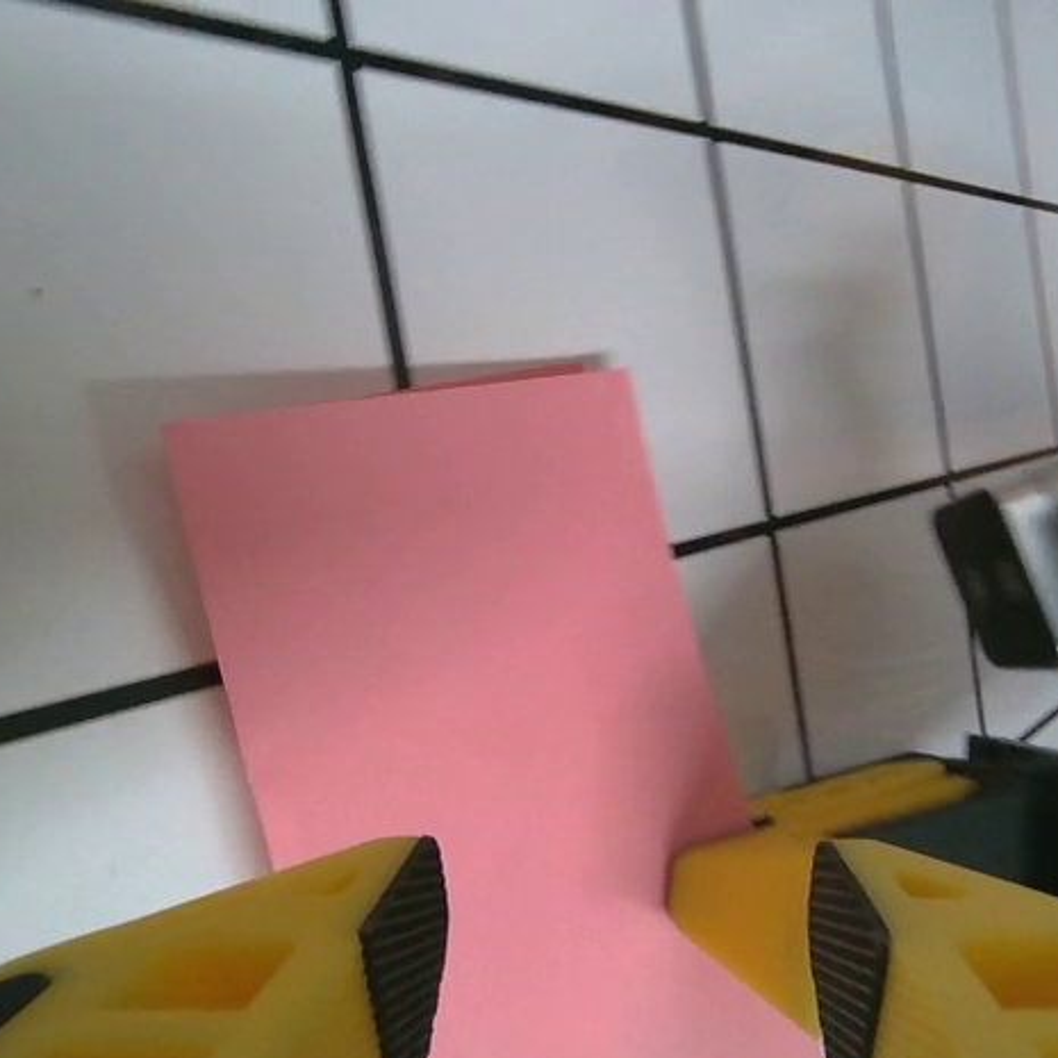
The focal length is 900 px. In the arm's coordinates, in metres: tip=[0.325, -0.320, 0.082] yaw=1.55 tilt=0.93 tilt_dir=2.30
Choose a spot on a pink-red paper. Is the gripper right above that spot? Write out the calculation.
Pink-red paper: pixel (453, 638)
Spot straight below the gripper: (315, 800)
Gap right in the image: about 0.024 m
Gap up in the image: about 0.027 m
Image right, in the arm's axes = (cos(yaw), sin(yaw)) = (cos(1.55), sin(1.55)) = (0.021, 1.000)
Image up, in the arm's axes = (-sin(yaw), cos(yaw)) = (-1.000, 0.021)
Move = gap right * image right + gap up * image up = 0.024 * (0.021, 1.000) + 0.027 * (-1.000, 0.021) = (-0.026, 0.025) m
Target = tip + move = (0.325, -0.320) + (-0.026, 0.025) = (0.299, -0.295) m
Length of the move = sqrt((-0.026)^2 + 0.025^2) = 0.036 m
Lined up (within 0.02 m)? 0.036 >= 0.02, so no
